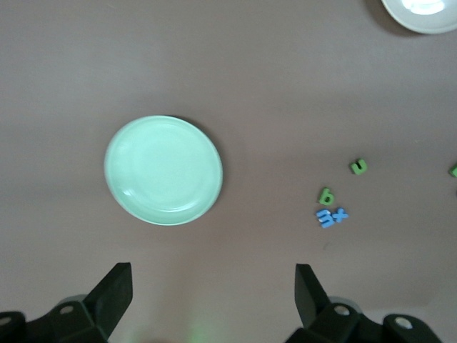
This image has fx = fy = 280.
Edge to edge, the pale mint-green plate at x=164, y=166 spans 20 centimeters.
